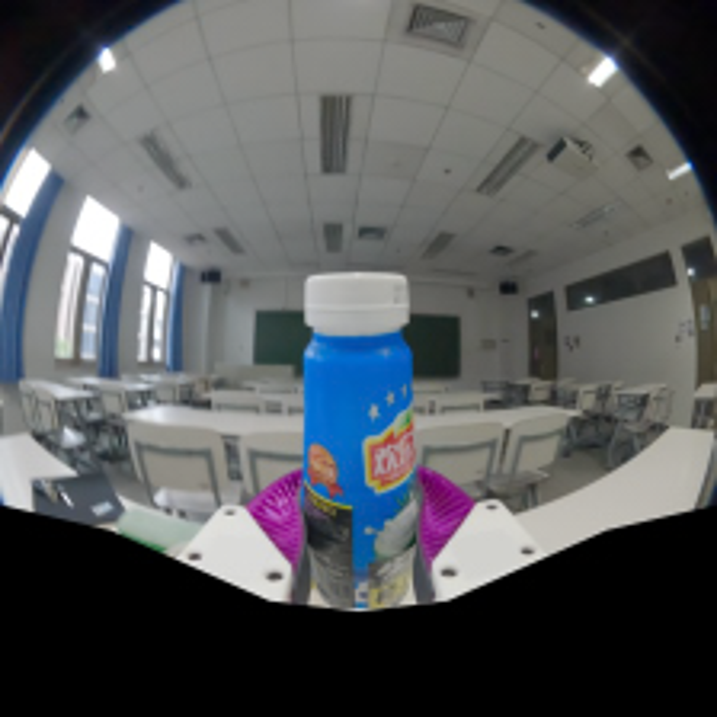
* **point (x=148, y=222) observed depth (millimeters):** 2850
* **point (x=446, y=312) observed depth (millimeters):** 6433
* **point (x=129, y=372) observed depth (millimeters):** 3451
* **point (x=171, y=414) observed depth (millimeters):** 1274
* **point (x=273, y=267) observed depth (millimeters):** 5715
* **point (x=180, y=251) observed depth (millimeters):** 4177
